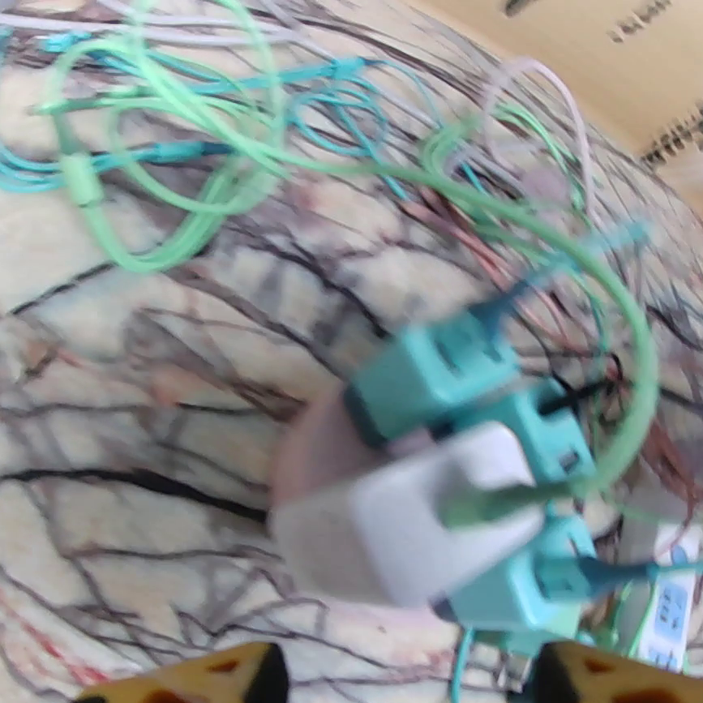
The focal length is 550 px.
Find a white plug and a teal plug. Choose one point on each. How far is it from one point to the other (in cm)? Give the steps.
White plug: pixel (368, 537), depth ≈ 11.3 cm
Teal plug: pixel (437, 370), depth ≈ 15.2 cm
Gap in the image plane ≈ 4.1 cm
Depth gap = 15.2 - 11.3 = 3.9 cm
Total distance = √(gap in the image plane² + depth gap²) = √(4.1² + 3.9²) = 5.7 cm
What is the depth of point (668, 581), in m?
0.263
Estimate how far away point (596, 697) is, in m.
0.067
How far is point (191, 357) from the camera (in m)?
0.190
